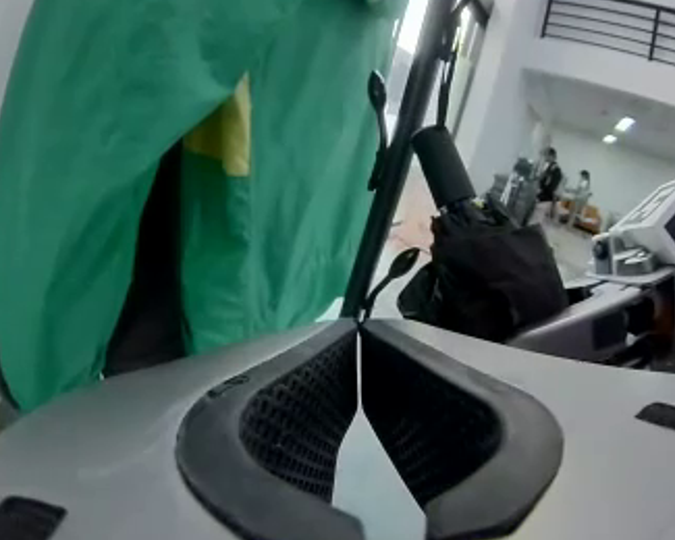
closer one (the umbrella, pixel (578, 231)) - the umbrella
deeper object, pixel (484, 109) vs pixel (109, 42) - pixel (484, 109)
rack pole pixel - (418, 75)
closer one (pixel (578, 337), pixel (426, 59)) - pixel (578, 337)
